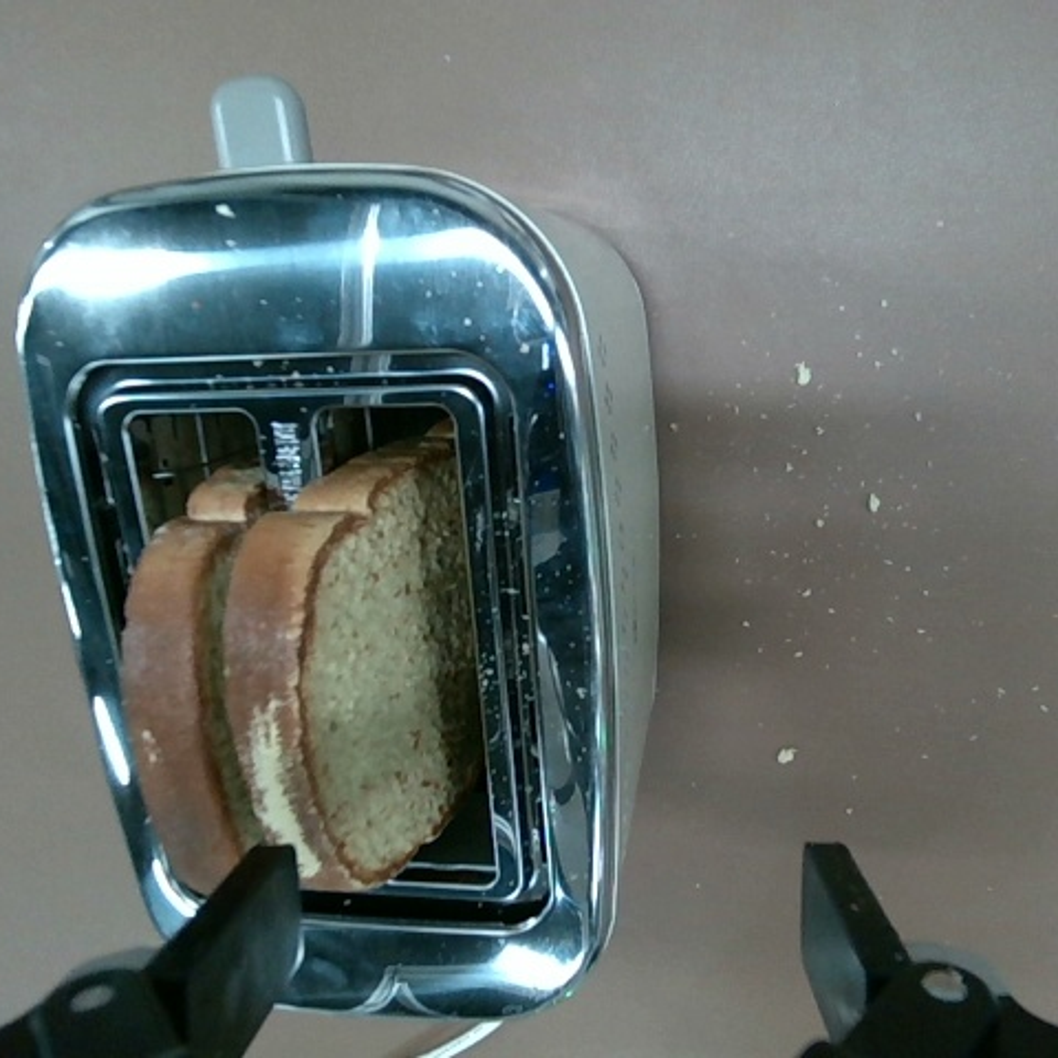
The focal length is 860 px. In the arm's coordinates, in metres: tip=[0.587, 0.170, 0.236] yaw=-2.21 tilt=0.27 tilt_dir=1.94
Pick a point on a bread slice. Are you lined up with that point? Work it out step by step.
Bread slice: at (170, 649)
Going straight down, the gripper lands at: (604, 692)
Error right in the image ≈ -0.091 m
Error up in the image ≈ 0.029 m
Image right, in the arm's axes = (cos(yaw), sin(yaw)) = (cos(-2.21), sin(-2.21)) = (-0.597, -0.803)
Image up, in the arm's axes = (-sin(yaw), cos(yaw)) = (0.803, -0.597)
Move = error right × image right + error up × image up = -0.091 × (-0.597, -0.803) + 0.029 × (0.803, -0.597) = (0.078, 0.056) m
Goal = tip + move = (0.587, 0.170) + (0.078, 0.056) = (0.665, 0.226) m
Distance to move = √(0.078² + 0.056²) = 0.096 m
Lined up (within 0.02 m)? 0.096 ≥ 0.02, so no
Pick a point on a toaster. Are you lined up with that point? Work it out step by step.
Toaster: at (278, 309)
Going straight down, the gripper lands at: (604, 692)
Error right in the image ≈ -0.075 m
Error up in the image ≈ 0.101 m
Image right, in the arm's axes = (cos(yaw), sin(yaw)) = (cos(-2.21), sin(-2.21)) = (-0.597, -0.803)
Image up, in the arm's axes = (-sin(yaw), cos(yaw)) = (0.803, -0.597)
Move = error right × image right + error up × image up = -0.075 × (-0.597, -0.803) + 0.101 × (0.803, -0.597) = (0.126, 0.000) m
Goal = tip + move = (0.587, 0.170) + (0.126, 0.000) = (0.713, 0.170) m
Distance to move = √(0.126² + 0.000²) = 0.126 m
Lined up (within 0.02 m)? 0.126 ≥ 0.02, so no
